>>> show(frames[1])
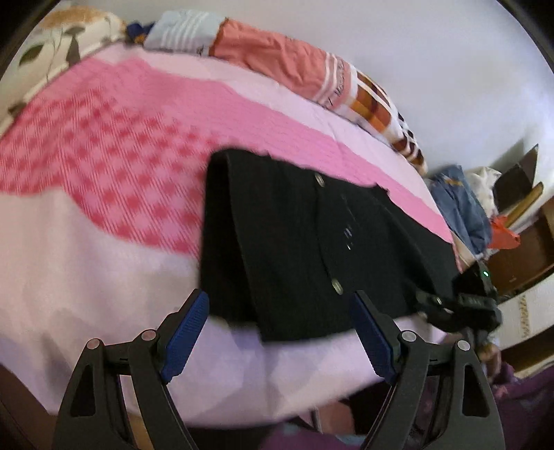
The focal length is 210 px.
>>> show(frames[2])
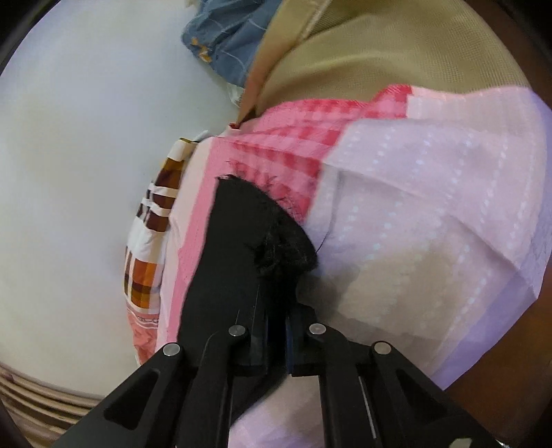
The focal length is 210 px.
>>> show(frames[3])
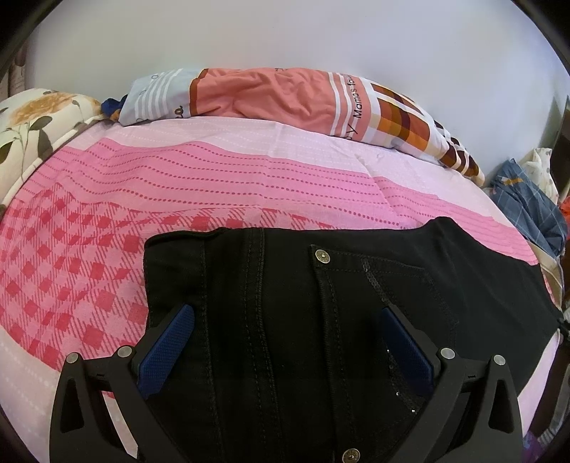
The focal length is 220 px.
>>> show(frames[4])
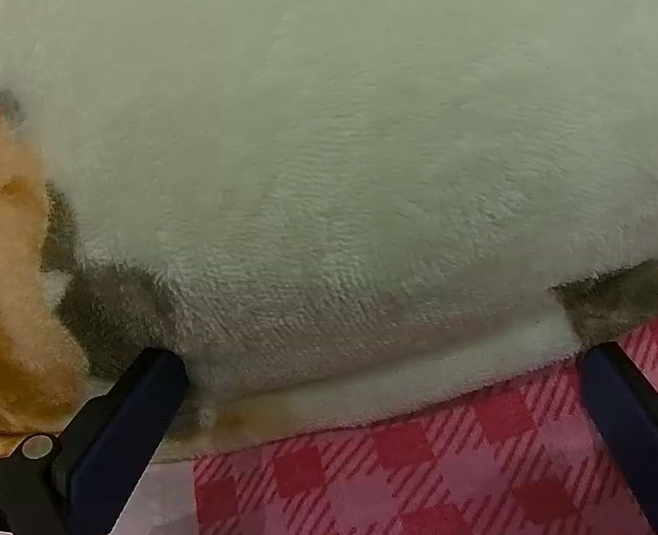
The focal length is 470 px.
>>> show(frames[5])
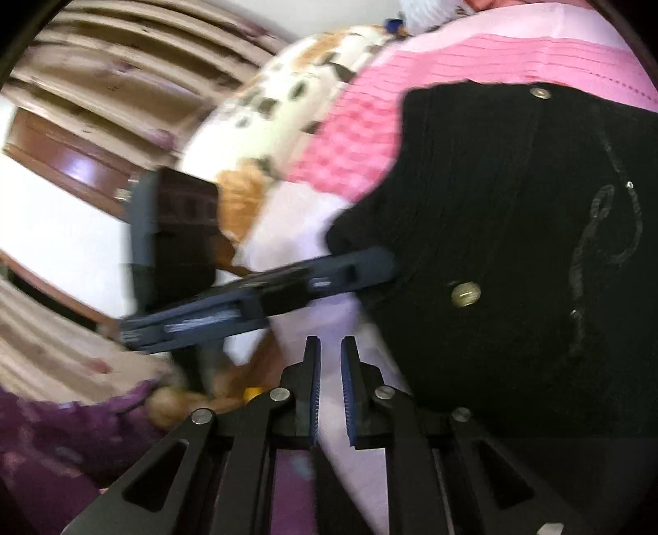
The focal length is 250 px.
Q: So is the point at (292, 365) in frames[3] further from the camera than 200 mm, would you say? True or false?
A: false
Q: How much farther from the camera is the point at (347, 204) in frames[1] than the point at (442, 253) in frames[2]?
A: 180 mm
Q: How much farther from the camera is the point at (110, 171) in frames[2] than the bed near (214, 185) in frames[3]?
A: 299 mm
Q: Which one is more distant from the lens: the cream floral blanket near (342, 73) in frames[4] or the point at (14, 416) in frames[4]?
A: the point at (14, 416) in frames[4]
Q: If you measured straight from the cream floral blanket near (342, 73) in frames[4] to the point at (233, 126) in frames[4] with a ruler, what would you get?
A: 21 mm
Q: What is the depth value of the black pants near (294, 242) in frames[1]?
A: 183 mm
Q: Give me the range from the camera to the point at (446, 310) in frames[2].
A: 68 mm
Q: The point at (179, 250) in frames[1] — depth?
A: 153 mm
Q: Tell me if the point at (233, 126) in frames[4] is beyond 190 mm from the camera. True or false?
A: false
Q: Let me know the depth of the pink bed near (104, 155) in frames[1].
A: 144 mm
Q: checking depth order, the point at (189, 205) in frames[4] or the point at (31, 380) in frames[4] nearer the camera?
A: the point at (189, 205) in frames[4]
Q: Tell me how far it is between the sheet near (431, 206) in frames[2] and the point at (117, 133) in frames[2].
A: 754 mm
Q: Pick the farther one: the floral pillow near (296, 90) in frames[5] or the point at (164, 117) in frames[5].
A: the point at (164, 117) in frames[5]
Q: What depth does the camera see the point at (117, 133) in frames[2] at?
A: 474 mm
